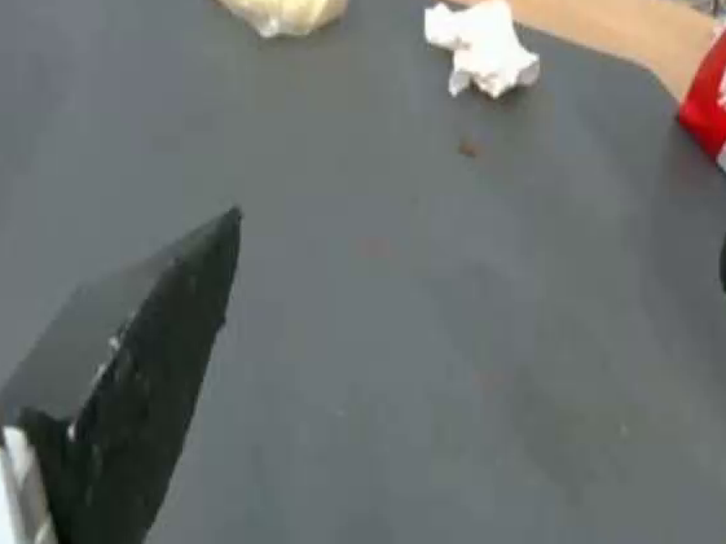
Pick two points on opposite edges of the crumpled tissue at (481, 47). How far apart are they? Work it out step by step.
Physical size ≈ 6.6 cm
Edge pixels: (462, 6), (503, 94)
Size in pixels = √((503 − 462)² + (94 − 6)²) = 97 px
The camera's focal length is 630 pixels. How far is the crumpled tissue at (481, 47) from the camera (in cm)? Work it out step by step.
Distance = focal length × physical size / size in pixels = 630 × 6.6 / 97 = 42.9 cm
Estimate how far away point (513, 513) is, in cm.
21.4
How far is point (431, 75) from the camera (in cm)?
41.7
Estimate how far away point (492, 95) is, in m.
0.418
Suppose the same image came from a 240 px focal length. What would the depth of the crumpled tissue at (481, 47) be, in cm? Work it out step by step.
Distance = focal length × physical size / size in pixels = 240 × 6.6 / 97 = 16.3 cm
